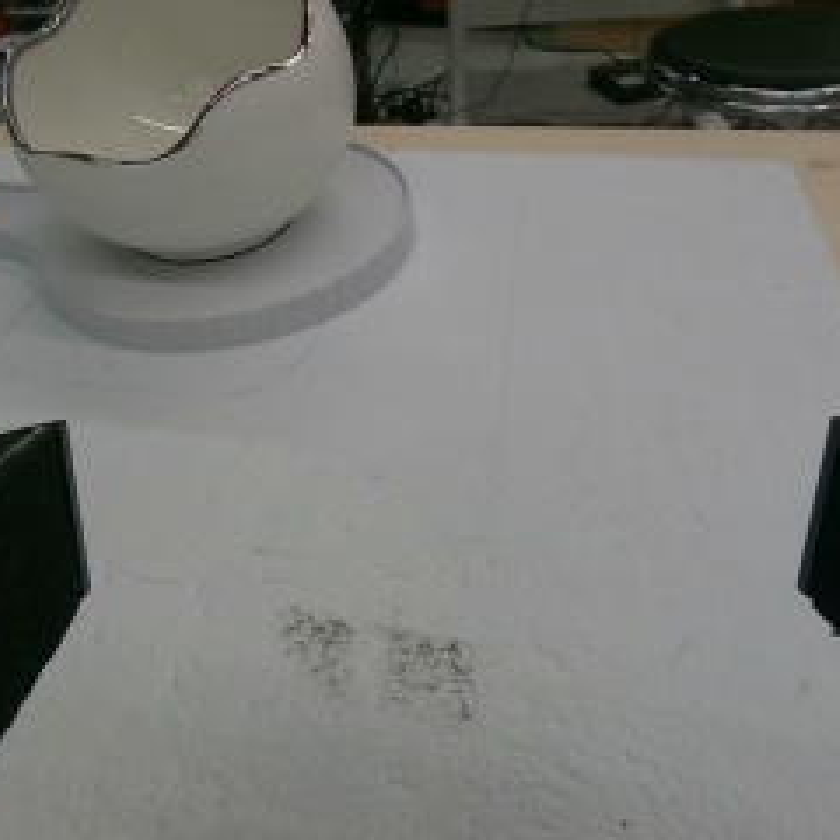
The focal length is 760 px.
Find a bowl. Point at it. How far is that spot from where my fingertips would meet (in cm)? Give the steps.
Where the fingertips would meet: at (419, 463), depth ≈ 11.2 cm
Bowl: at (176, 103), depth ≈ 34.0 cm
Ahead = object depth − fingertip depth = 34.0 − 11.2 = 22.8 cm
Right of the fingertips ≈ -9.1 cm
Down from the fingertips ≈ -14.8 cm
Straight-line distance = √(ahead² + right² + down²) = √(22.8² + (-9.1)² + (-14.8)²) = 28.7 cm
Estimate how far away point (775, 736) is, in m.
0.17
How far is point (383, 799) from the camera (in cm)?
16.6
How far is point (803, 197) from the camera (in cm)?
33.8
